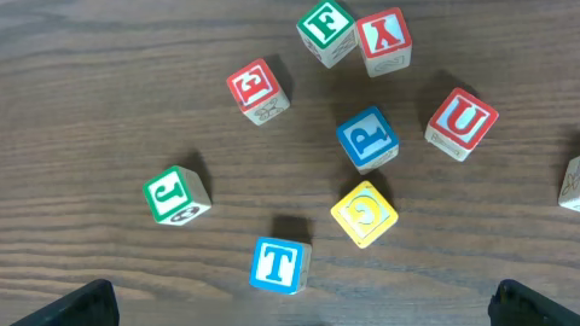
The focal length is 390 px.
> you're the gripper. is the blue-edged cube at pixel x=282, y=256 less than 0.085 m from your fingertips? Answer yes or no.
no
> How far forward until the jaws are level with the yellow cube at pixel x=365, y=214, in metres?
It's 0.127 m.
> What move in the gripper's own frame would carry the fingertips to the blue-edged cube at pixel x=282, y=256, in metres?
Move the gripper 0.010 m to the left, 0.083 m down and 0.120 m forward.
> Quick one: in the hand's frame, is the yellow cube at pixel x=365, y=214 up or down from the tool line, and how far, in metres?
The TCP, moving up or down in the gripper's own frame to center on the yellow cube at pixel x=365, y=214, needs to go 0.057 m down.
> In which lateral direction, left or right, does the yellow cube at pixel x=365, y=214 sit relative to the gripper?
I'm going with right.
